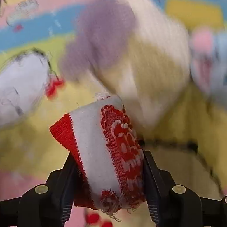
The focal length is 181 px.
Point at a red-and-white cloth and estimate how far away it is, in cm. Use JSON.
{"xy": [106, 149], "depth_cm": 9.6}
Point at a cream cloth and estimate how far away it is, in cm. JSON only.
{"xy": [150, 61], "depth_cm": 15.9}
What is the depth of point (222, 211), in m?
0.060
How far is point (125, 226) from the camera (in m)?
0.137
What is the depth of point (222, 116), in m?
0.166
